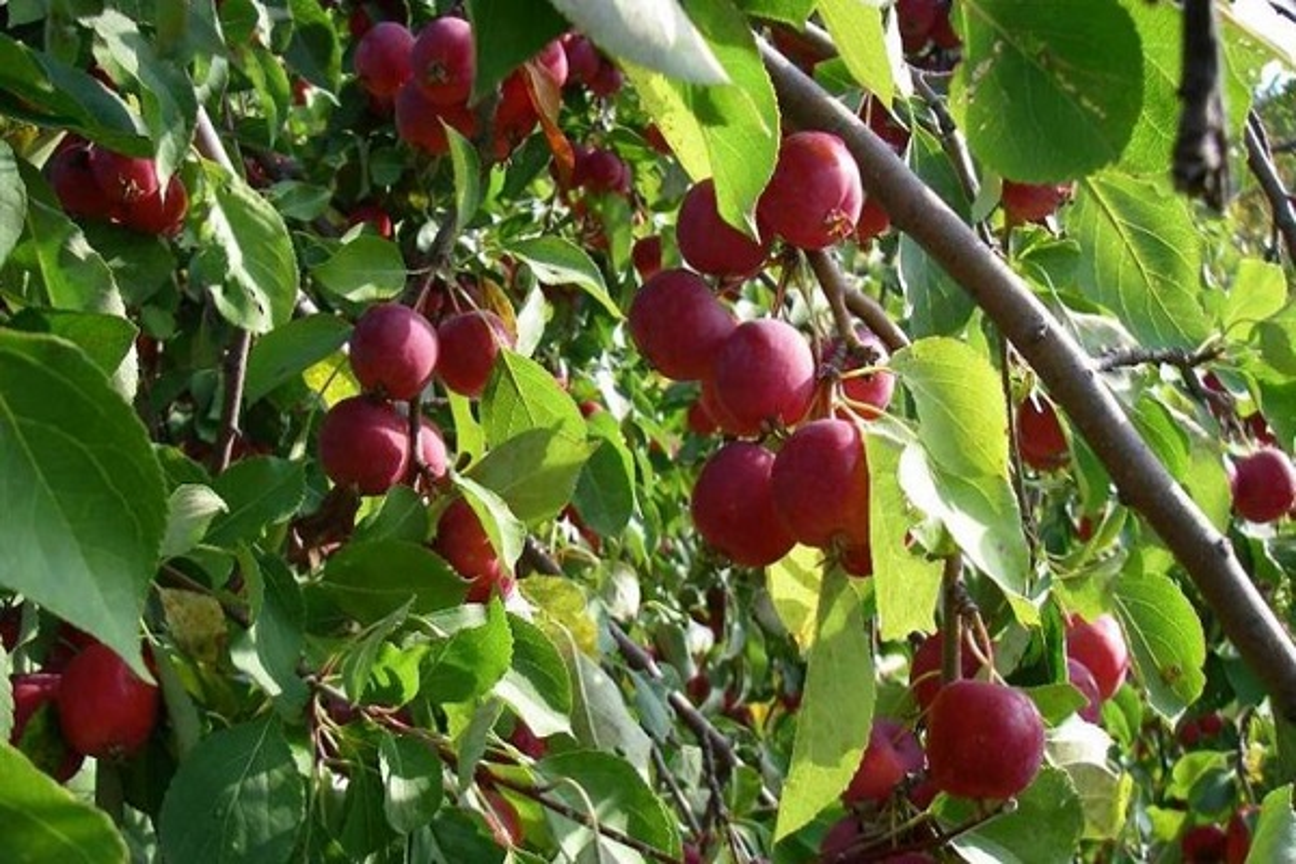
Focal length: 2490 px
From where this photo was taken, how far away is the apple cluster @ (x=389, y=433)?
~79.6 cm

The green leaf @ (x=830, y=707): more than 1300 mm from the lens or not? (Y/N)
N

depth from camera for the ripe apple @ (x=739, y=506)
~67.0 cm

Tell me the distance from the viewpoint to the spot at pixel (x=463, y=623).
~73.2 cm

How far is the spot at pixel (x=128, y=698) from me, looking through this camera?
~68.3 cm

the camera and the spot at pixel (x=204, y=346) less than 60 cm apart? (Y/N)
N

